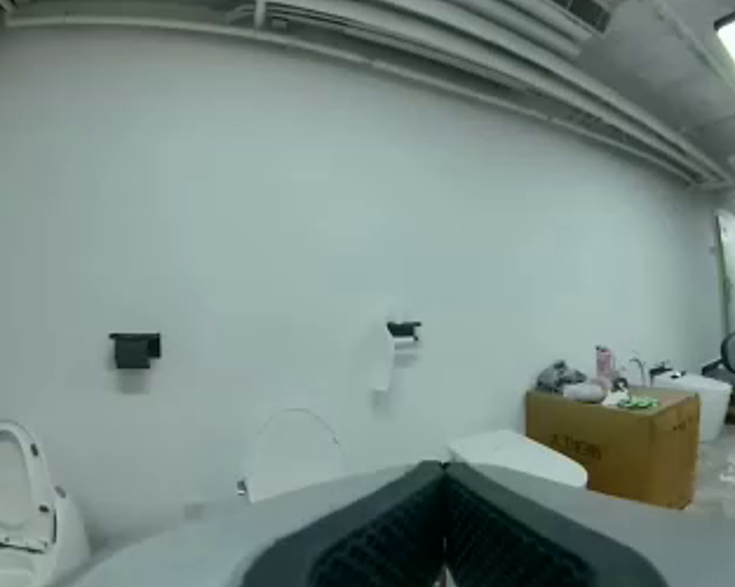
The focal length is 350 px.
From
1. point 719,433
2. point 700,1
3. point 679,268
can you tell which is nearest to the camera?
point 700,1

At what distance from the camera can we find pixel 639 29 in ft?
5.094

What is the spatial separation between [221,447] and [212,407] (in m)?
0.178

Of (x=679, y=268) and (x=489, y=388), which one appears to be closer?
(x=489, y=388)

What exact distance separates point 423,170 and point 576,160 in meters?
1.405

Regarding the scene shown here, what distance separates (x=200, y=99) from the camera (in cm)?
153.7

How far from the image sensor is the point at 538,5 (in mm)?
1400

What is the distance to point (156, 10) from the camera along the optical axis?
143.7 cm

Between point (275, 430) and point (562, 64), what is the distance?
2.386m

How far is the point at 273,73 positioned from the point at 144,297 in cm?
122.0

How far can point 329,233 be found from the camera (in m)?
1.685

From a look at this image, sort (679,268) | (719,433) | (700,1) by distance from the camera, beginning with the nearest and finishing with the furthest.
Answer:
(700,1) → (719,433) → (679,268)

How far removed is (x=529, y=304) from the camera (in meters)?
2.031

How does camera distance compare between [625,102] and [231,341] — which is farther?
[625,102]

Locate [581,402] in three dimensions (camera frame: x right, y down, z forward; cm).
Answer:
(109.1, 58.3, 158.3)

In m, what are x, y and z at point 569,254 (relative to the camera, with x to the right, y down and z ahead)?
(1.385, -0.274, 2.186)

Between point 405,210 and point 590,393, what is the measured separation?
139.9 cm

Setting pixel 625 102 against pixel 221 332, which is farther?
pixel 625 102

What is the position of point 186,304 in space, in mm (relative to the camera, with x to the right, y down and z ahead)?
(-764, 44, 1472)

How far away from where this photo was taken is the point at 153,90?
4.822 feet

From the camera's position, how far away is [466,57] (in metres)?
1.717

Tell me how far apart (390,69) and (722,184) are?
4.128 metres

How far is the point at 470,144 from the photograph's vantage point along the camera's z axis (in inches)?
78.68
